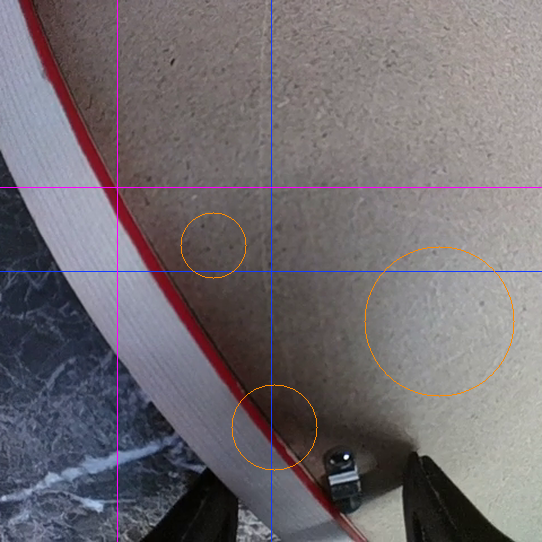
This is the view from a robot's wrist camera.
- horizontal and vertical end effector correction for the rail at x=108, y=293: 0.04 m to the left, then 0.06 m up
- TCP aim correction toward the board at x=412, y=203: 0.02 m to the right, then 0.07 m up
